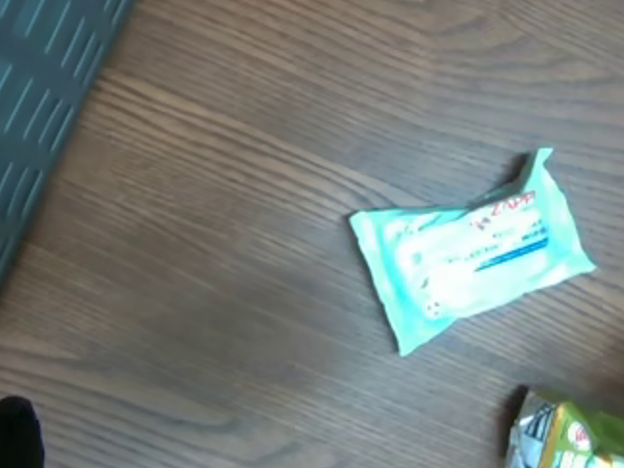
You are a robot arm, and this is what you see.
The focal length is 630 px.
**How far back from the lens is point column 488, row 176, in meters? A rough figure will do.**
0.38 m

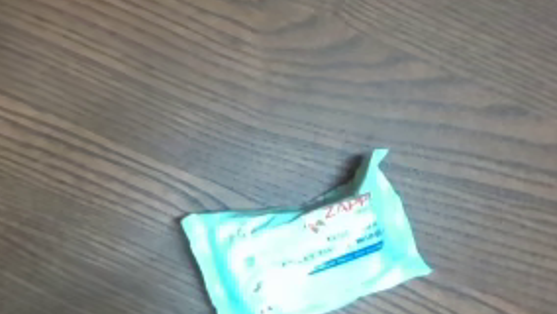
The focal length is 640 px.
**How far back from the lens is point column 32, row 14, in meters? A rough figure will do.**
0.37 m

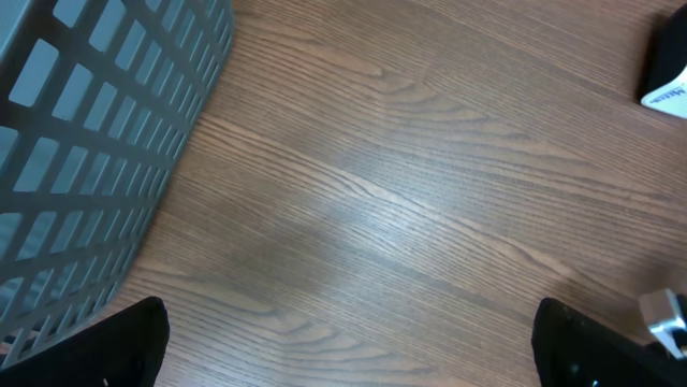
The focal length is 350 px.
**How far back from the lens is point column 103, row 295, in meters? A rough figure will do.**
0.30 m

